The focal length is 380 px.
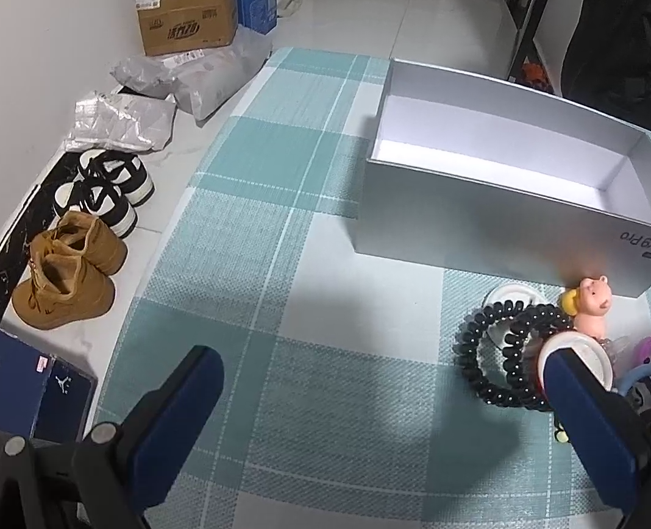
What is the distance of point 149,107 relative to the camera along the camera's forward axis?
831 millimetres

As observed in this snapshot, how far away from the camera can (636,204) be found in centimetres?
18.1

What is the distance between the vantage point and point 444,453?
0.139m

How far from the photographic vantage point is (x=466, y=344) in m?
0.160

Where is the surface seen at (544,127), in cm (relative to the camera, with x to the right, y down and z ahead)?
(13.8, -8.9, 20.0)

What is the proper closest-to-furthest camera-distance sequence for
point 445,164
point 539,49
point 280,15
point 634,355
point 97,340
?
1. point 634,355
2. point 445,164
3. point 97,340
4. point 539,49
5. point 280,15

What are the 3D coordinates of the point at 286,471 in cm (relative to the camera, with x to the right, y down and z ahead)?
(-1.8, 8.4, 13.7)

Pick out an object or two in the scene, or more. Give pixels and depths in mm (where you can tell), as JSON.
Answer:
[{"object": "empty grey box", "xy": [510, 156], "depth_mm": 225}, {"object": "black bead bracelet", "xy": [495, 354]}]

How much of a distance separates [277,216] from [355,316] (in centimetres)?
7.2

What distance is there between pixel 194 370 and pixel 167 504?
8.7 centimetres

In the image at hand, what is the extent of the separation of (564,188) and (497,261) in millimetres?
108

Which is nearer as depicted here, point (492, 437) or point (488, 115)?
point (492, 437)

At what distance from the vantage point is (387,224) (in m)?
0.170

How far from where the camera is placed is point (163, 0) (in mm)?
744

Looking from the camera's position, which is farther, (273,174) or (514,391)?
(273,174)

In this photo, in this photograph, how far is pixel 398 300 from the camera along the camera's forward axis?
17.9 cm

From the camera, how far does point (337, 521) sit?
12.5 centimetres

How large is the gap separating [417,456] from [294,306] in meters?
0.088
